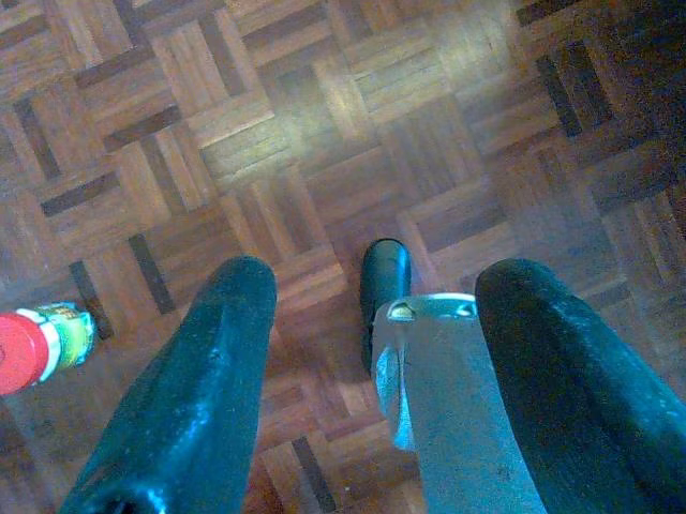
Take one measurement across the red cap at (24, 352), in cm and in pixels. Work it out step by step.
True size ≈ 9.0 cm
Edge pixels: (24, 317), (24, 387)
Size in the image = 387 - 317 = 70 px
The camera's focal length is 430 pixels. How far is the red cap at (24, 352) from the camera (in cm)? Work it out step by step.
Depth = focal length × true size / size in the image = 430 × 9.0 / 70 = 55.3 cm
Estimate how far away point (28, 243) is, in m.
0.668
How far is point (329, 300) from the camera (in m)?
0.657
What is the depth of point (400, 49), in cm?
63.7
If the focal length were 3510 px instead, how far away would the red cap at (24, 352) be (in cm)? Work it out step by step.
Depth = focal length × true size / size in the image = 3510 × 9.0 / 70 = 451.3 cm
